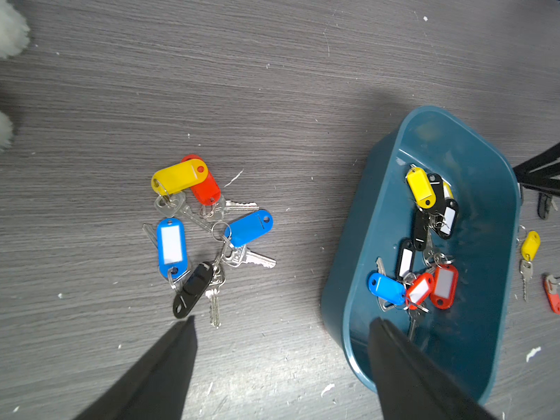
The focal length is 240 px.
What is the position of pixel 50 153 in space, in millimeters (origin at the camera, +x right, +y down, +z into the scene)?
(-187, -43, 187)

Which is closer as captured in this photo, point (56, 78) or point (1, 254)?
point (1, 254)

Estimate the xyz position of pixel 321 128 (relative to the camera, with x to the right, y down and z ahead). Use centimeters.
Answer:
(4.7, -8.7, 26.6)

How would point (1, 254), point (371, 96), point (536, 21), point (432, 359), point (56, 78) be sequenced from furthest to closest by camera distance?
point (536, 21) > point (371, 96) > point (432, 359) > point (56, 78) > point (1, 254)

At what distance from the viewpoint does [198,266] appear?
20.0 cm

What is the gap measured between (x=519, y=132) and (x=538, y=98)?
94mm

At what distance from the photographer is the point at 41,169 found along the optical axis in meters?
0.184

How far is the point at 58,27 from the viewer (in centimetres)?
19.8

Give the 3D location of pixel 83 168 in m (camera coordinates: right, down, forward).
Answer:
(-0.165, -0.033, 0.193)

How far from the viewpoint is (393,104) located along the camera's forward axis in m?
0.302

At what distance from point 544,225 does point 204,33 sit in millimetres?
536

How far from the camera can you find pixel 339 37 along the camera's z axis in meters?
0.289

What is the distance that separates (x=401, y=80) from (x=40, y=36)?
0.388 metres

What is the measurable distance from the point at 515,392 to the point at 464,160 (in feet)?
0.939

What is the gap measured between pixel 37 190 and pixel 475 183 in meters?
0.433

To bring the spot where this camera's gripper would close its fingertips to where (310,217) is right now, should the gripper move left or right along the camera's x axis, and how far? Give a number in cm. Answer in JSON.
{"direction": "right", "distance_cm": 3.4}

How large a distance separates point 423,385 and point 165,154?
22.6 cm

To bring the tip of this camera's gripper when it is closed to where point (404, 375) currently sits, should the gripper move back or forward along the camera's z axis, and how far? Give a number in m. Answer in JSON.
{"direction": "back", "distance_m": 0.024}

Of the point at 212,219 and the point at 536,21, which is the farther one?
the point at 536,21

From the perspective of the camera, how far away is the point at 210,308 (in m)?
0.211

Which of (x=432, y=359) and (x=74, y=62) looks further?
(x=432, y=359)

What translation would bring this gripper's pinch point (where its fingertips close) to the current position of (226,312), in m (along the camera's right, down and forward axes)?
(-0.047, 0.039, 0.118)

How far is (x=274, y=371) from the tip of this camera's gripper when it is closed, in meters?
0.156

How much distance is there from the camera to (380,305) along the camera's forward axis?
0.259 m

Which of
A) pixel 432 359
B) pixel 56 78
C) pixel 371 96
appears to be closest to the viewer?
pixel 56 78

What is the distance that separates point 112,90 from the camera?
206 mm

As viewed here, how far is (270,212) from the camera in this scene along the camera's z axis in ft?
0.778
